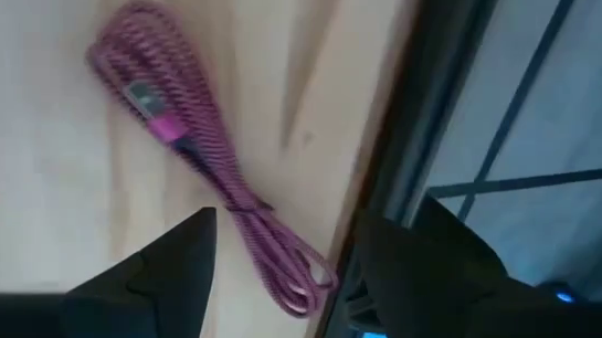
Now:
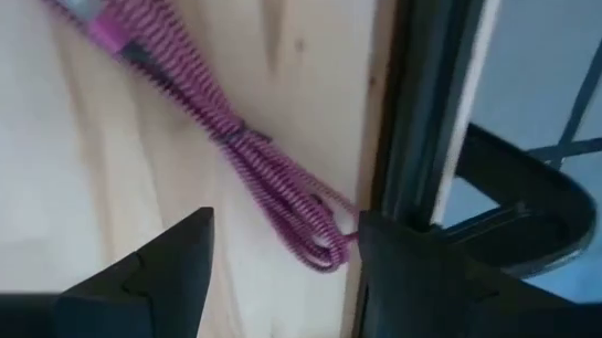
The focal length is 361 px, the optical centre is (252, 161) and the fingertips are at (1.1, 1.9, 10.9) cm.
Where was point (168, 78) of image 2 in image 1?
[202, 159]
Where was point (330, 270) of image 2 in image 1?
[305, 315]
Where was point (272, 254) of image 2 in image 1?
[255, 302]
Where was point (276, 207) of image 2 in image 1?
[267, 260]
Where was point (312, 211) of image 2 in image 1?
[294, 264]
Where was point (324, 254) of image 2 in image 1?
[300, 301]
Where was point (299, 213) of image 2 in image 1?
[285, 265]
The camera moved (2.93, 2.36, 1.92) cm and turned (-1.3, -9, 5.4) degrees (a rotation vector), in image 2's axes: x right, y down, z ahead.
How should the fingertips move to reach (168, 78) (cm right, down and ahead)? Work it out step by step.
Same point in image 1: (202, 159)
Lens distortion: small
Without the rotation = (202, 159) rotated by (1.3, 9, -5.4) degrees = (259, 153)
Parallax in x = 259 − 168 = 91 px
Pixels from centre = 259 − 252 = 7 px
Depth = (focal length × move right − pixels from centre × move ahead) ÷ parallax = (361 × 2.93 − 7 × 1.92) ÷ 91 = (1057.73 − 13.44) ÷ 91 = 1044.29 ÷ 91 = 11.5 cm
Right of the camera = (x − centre x) × depth ÷ focal length = (168 − 252) × 11.5 ÷ 361 = -2.7 cm
Down from the camera = (y − centre y) × depth ÷ focal length = (78 − 161) × 11.5 ÷ 361 = -2.6 cm
From the fingertips = (right, down, depth) − fingertips = (-2.7, -2.6, 11.5) − (1.1, 1.9, 10.9) = (-3.8, -4.5, 0.6) cm
Would the fingertips close on that exact spot? no
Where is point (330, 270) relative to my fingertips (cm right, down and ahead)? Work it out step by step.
Same point in image 1: (305, 315)
Lens distortion: small
Without the rotation = (305, 315) rotated by (1.3, 9, -5.4) degrees = (379, 303)
Parallax in x = 379 − 330 = 49 px
Pixels from centre = 379 − 252 = 127 px
Depth = (focal length × move right − pixels from centre × move ahead) ÷ parallax = (361 × 2.93 − 127 × 1.92) ÷ 49 = (1057.73 − 243.84) ÷ 49 = 813.89 ÷ 49 = 16.6 cm
Right of the camera = (x − centre x) × depth ÷ focal length = (330 − 252) × 16.6 ÷ 361 = 3.6 cm
Down from the camera = (y − centre y) × depth ÷ focal length = (270 − 161) × 16.6 ÷ 361 = 5.0 cm
From the fingertips = (right, down, depth) − fingertips = (3.6, 5.0, 16.6) − (1.1, 1.9, 10.9) = (2.5, 3.1, 5.7) cm
Would the fingertips close on that exact spot? no
